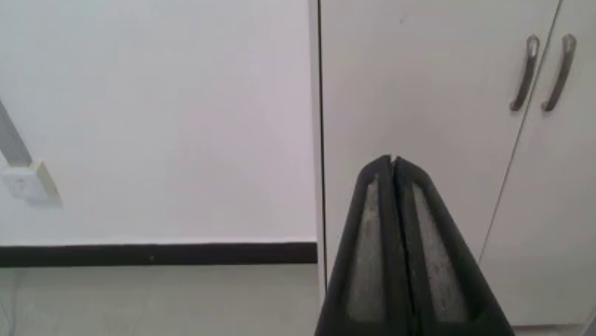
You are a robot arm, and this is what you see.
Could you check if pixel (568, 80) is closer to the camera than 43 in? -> yes
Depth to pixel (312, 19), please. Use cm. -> 54.2 cm
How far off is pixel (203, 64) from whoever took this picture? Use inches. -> 37.0 in
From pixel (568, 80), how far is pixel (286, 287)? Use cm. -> 85.0 cm
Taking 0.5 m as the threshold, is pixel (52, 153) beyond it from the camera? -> yes
